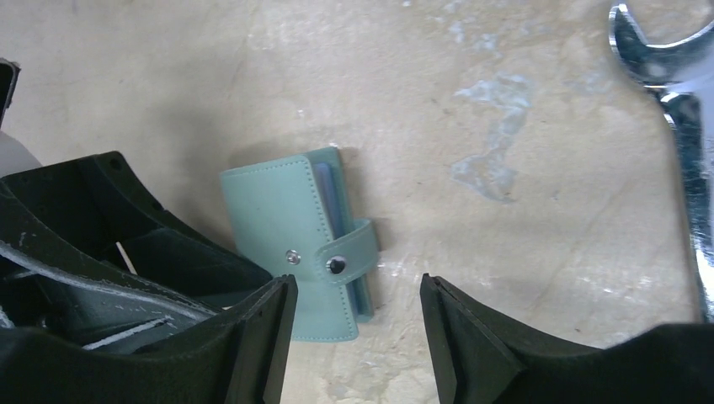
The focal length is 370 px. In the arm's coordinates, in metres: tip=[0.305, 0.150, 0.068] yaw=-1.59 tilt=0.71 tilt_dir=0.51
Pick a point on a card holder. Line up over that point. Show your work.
Card holder: pixel (286, 240)
Going straight down, the gripper lands at: (401, 257)
Gap right in the image ≈ -0.055 m
Gap up in the image ≈ 0.011 m
Image right, in the arm's axes = (cos(yaw), sin(yaw)) = (cos(-1.59), sin(-1.59)) = (-0.019, -1.000)
Image up, in the arm's axes = (-sin(yaw), cos(yaw)) = (1.000, -0.019)
Move = gap right × image right + gap up × image up = -0.055 × (-0.019, -1.000) + 0.011 × (1.000, -0.019) = (0.012, 0.055) m
Target = tip + move = (0.305, 0.150) + (0.012, 0.055) = (0.317, 0.205) m
Distance to move = √(0.012² + 0.055²) = 0.056 m
Lined up before moving (within 0.02 m)? 0.056 ≥ 0.02, so no
